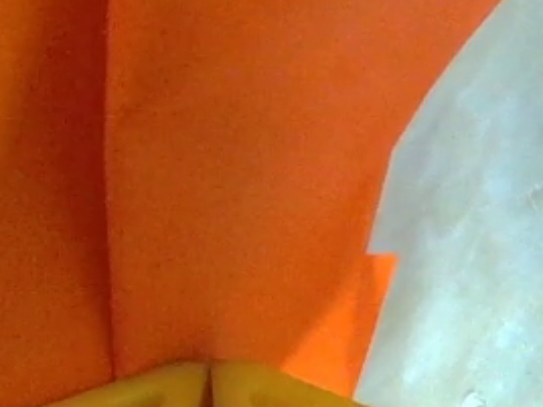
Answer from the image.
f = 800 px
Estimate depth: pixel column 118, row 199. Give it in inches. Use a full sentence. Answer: In camera coordinates, pixel column 118, row 199 has a depth of 2.9 inches.
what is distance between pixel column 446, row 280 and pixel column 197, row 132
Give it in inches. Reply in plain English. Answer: Straight-line distance, pixel column 446, row 280 to pixel column 197, row 132: 2.8 inches.
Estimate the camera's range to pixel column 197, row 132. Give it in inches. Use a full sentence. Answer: Seen from the camera, pixel column 197, row 132 lies at a depth of 3.0 inches.
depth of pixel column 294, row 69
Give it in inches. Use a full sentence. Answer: From the viewpoint of this photo, pixel column 294, row 69 is 3.3 inches away.
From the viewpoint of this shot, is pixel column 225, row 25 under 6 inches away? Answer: yes
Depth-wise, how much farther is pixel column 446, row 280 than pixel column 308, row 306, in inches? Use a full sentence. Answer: Along the optical axis, pixel column 446, row 280 is offset behind pixel column 308, row 306 by 1.3 inches.
